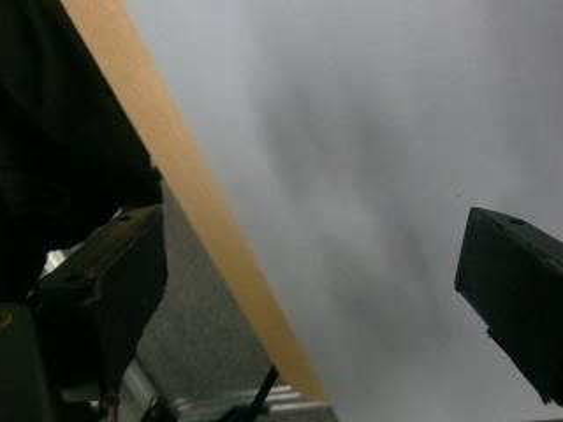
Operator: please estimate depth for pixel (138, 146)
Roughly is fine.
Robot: It's roughly 0.21 m from the lens.
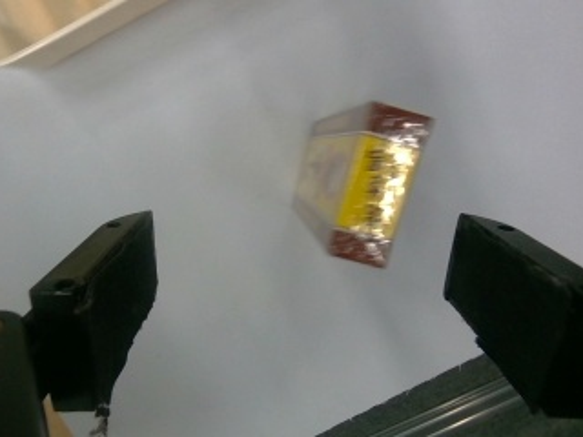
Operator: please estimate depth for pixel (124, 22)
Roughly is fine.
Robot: It's roughly 0.23 m from the lens.
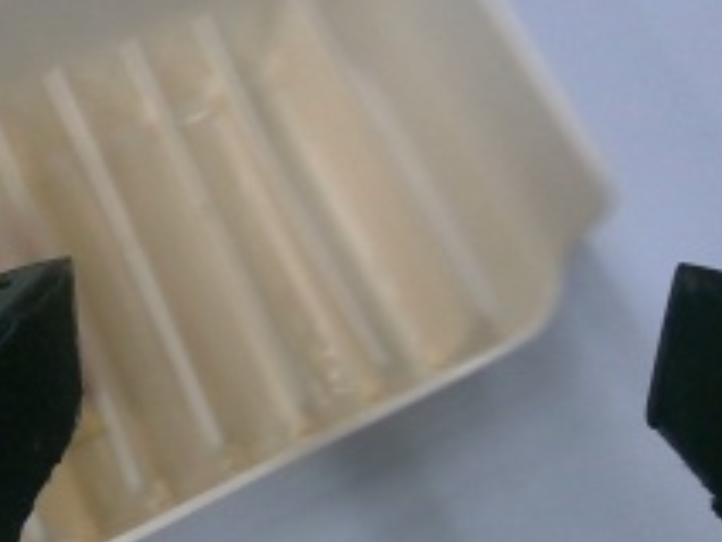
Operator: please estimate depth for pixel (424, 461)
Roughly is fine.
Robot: It's roughly 0.26 m from the lens.
